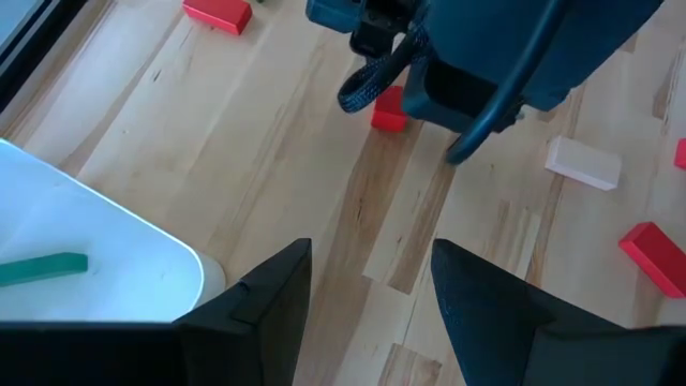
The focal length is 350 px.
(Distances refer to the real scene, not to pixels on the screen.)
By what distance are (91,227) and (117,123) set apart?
0.098 meters

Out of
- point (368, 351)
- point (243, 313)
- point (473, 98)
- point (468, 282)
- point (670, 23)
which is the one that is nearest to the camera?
point (243, 313)

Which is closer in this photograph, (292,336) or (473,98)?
(292,336)

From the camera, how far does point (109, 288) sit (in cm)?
28.2

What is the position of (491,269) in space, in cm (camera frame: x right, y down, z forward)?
(3.6, 1.8, 8.4)

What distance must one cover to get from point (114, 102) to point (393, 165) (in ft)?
0.886

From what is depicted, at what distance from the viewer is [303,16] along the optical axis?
35.7 cm

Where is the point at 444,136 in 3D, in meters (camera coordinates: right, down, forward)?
(0.094, -0.056, 0.331)

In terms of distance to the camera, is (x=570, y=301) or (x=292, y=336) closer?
(x=292, y=336)

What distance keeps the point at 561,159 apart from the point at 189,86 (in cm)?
35.5

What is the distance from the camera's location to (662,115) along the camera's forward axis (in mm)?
346

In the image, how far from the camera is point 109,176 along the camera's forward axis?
0.308 metres

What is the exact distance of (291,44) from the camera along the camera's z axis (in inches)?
13.72

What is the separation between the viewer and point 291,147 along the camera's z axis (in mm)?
322

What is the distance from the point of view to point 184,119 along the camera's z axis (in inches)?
12.77

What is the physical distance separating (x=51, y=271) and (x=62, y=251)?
0.082 feet

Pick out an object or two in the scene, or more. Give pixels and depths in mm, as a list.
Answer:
- green block (44, 267): 266 mm

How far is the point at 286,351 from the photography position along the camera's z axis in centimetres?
7.4
